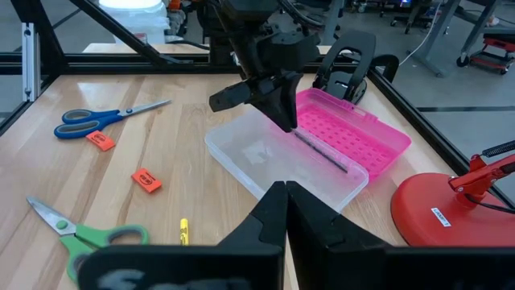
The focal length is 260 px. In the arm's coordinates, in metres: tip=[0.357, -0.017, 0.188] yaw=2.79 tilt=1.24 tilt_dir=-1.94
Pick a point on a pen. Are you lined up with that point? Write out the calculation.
Pen: at (322, 153)
Where the gripper would land if lowered straight down: below the image
Error right in the image: about 0.090 m
Error up in the image: about 0.219 m
Image right, in the arm's axes = (cos(yaw), sin(yaw)) = (cos(2.79), sin(2.79)) = (-0.939, 0.344)
Image up, in the arm's axes = (-sin(yaw), cos(yaw)) = (-0.344, -0.939)
Move = error right * image right + error up * image up = 0.090 * (-0.939, 0.344) + 0.219 * (-0.344, -0.939) = (-0.160, -0.175) m
Target = tip + move = (0.357, -0.017) + (-0.160, -0.175) = (0.197, -0.192) m
Distance to move = sqrt((-0.160)^2 + (-0.175)^2) = 0.237 m
Lined up (within 0.02 m)? 0.237 >= 0.02, so no
